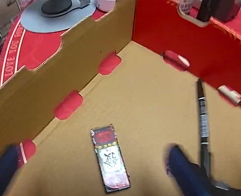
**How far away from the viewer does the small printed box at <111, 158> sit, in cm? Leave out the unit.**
16.5

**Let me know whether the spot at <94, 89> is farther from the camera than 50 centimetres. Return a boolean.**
false

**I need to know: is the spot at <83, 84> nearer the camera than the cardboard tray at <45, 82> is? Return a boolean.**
false

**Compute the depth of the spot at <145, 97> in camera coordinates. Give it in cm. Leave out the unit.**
21.5

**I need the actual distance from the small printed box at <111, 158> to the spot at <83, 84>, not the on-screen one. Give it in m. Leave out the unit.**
0.094

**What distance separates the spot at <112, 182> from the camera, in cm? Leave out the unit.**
15.5

